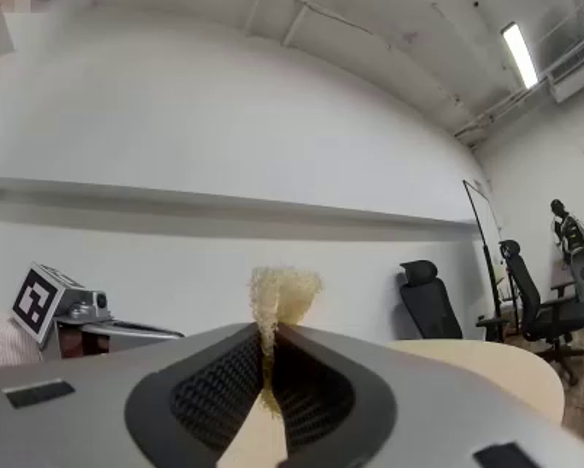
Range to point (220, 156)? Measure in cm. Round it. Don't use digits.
ninety-five centimetres

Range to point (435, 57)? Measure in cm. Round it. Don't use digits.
one hundred ninety centimetres

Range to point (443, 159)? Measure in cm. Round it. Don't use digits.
two hundred thirty-six centimetres

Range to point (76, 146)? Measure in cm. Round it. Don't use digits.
sixty-three centimetres

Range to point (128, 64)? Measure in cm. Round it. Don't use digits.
eighty-two centimetres

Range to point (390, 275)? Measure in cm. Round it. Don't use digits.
one hundred fifty-one centimetres

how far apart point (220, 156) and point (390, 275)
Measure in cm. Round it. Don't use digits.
one hundred thirty-four centimetres

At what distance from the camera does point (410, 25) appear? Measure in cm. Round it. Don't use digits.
one hundred fifty-seven centimetres

